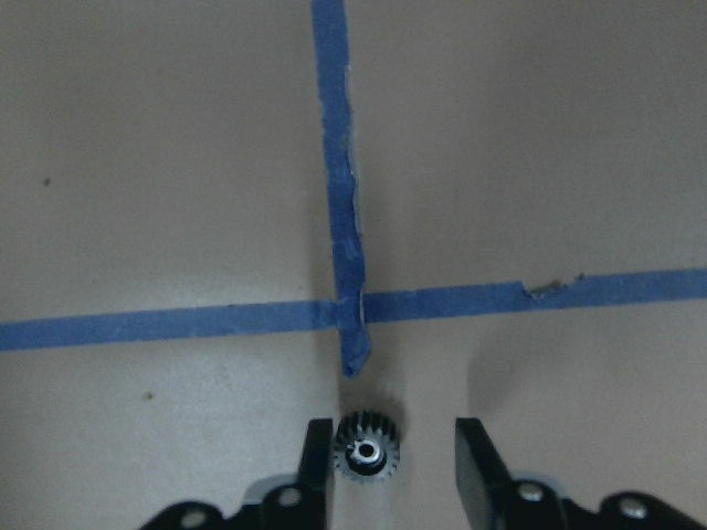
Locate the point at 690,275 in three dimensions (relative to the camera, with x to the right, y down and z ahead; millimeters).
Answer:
(107, 3, 163)

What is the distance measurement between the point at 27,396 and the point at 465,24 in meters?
0.19

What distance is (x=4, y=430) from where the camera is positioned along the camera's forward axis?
0.18 m

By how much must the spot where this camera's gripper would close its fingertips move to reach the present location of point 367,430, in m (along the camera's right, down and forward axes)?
(-0.008, -0.004, 0.006)

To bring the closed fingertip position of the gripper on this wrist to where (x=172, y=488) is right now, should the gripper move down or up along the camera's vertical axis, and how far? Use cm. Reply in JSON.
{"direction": "down", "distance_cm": 2.1}

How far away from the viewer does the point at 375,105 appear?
0.15 meters

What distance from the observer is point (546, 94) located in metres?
0.15

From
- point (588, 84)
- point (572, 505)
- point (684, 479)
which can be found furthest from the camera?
point (684, 479)

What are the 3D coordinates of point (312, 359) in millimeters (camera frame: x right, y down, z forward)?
(-15, 31, 170)

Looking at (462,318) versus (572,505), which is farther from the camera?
(462,318)

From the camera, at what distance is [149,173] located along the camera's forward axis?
160mm

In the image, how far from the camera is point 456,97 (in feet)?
0.51

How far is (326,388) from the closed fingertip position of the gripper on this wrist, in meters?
0.03

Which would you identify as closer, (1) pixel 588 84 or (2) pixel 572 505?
(2) pixel 572 505

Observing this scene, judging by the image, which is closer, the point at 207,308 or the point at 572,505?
the point at 572,505

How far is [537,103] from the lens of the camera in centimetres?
15.4

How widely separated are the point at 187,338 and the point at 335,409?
5.5 centimetres

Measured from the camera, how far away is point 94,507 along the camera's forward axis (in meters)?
0.18

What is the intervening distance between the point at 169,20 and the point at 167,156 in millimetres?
40

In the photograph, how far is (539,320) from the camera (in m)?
0.17

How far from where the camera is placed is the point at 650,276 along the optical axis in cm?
16.3

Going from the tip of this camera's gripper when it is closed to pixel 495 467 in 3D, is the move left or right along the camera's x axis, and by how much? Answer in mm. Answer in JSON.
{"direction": "right", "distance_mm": 22}

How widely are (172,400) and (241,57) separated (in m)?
0.11

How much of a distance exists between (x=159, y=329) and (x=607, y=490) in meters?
0.16

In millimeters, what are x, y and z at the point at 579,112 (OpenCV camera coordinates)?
(67, -46, 155)

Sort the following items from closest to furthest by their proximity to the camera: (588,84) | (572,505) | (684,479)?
(572,505) < (588,84) < (684,479)

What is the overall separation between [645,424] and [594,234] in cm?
6.8
